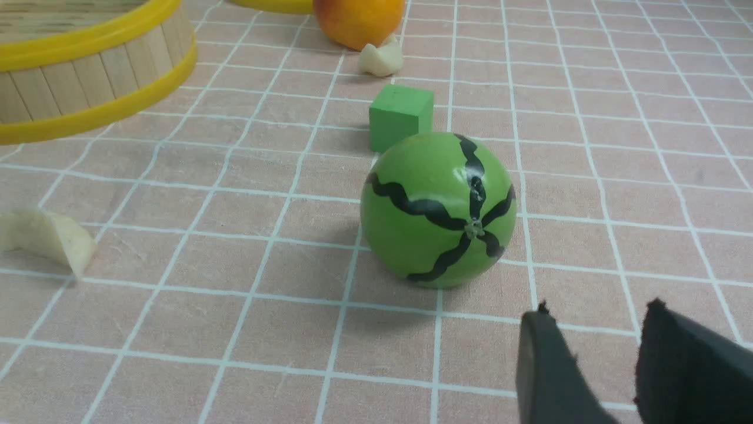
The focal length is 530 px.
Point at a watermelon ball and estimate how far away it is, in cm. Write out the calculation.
Pixel: (438, 209)
Endpoints: (360, 209), (516, 209)
Apparent span = 516 - 360 = 156 px
Physical span: about 7.2 cm
Distance = focal length * physical span / apparent span = 530 * 7.2 / 156 = 24.5 cm
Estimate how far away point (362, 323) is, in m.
0.259
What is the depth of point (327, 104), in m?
0.409
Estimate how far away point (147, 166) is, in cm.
34.9
